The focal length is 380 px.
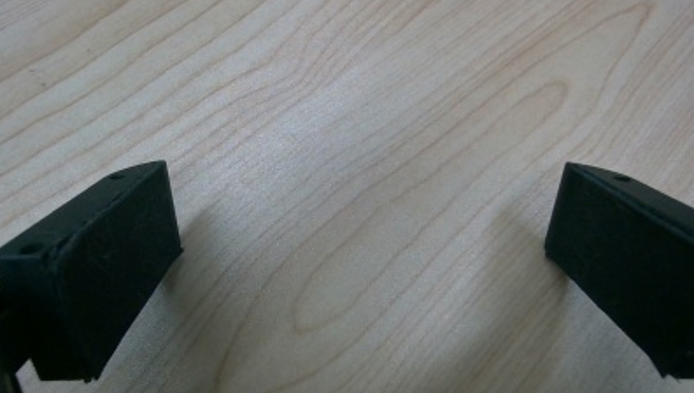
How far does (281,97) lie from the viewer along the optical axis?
111 millimetres

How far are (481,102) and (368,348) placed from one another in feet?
0.248

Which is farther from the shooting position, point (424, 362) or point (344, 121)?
point (344, 121)

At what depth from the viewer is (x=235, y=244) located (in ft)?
0.312

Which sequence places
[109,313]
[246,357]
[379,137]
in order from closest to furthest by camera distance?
[109,313] < [246,357] < [379,137]

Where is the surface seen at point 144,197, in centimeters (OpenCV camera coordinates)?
(-3.8, 0.0, 7.0)

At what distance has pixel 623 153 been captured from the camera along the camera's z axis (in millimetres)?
108

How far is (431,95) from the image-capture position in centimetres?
11.3

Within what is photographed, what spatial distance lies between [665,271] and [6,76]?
16.7 centimetres

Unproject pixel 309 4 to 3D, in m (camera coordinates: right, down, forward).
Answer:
(-0.013, -0.063, 0.124)

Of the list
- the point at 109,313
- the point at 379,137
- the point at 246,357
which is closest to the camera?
the point at 109,313

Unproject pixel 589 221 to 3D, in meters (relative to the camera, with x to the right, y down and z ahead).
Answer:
(0.047, 0.005, 0.074)

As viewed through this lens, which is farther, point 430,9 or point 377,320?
point 430,9

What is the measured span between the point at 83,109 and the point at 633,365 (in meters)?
0.156

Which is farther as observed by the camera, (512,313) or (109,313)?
(512,313)

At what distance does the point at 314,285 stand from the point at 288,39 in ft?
0.251

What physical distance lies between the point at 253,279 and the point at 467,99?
7.9cm

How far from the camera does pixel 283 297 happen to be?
9.1 cm

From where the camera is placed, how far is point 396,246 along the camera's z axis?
96 mm

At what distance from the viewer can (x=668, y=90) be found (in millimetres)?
116

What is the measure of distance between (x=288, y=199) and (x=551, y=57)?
9.3cm

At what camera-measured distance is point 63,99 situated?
108 millimetres

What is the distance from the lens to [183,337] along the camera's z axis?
8.7cm
